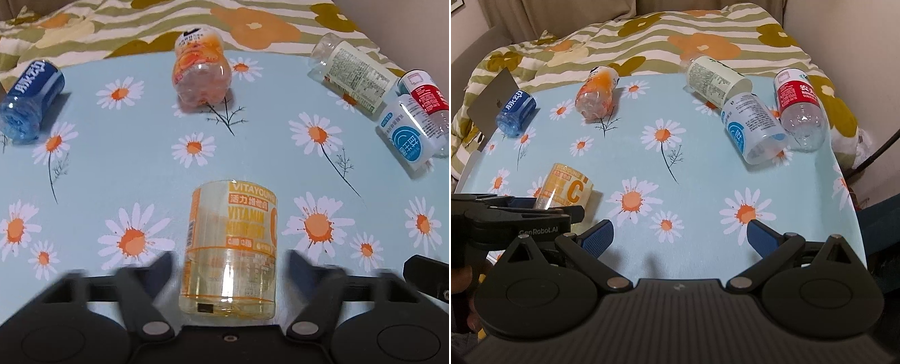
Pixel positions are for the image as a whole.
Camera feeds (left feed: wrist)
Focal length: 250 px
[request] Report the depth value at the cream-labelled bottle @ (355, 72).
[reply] 9.9 inches
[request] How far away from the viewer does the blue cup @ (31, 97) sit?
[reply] 8.1 inches
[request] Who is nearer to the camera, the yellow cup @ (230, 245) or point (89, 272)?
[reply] the yellow cup @ (230, 245)
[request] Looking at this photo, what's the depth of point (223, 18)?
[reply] 26.7 inches
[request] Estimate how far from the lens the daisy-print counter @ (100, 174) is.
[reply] 8.6 inches
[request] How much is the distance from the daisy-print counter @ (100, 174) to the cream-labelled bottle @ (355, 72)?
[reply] 11.8 inches
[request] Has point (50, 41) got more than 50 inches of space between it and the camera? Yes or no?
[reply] no
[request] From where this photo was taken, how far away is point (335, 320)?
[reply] 2.3 inches
